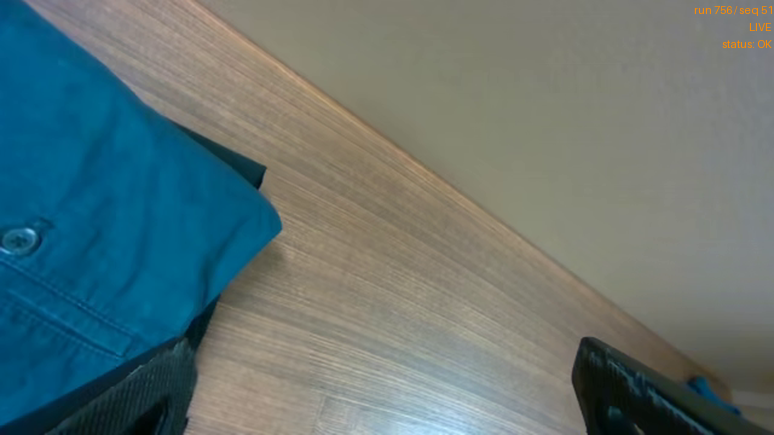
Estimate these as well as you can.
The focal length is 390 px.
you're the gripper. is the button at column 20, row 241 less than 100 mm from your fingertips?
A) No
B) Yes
A) No
